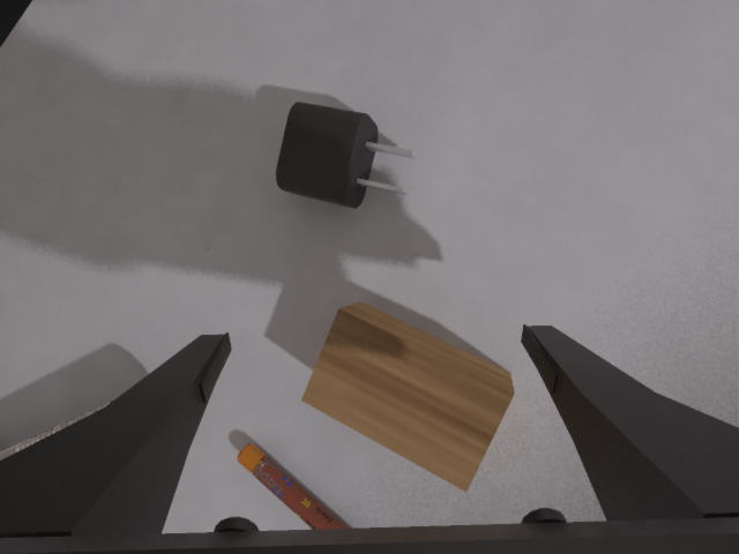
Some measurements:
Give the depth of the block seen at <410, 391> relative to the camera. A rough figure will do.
roughly 0.13 m

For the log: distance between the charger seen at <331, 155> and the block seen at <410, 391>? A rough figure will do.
roughly 0.08 m

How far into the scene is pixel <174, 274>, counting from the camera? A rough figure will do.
roughly 0.19 m

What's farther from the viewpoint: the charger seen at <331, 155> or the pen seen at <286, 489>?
the pen

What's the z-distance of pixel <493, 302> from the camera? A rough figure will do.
roughly 0.15 m

